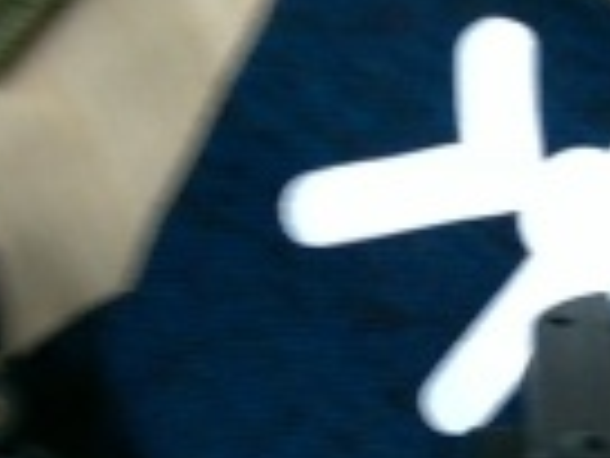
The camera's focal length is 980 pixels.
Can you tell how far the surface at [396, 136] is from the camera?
14.3 cm
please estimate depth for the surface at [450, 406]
12.5 cm
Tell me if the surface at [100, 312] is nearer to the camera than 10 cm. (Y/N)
N
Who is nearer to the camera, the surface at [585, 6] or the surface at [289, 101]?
the surface at [585, 6]
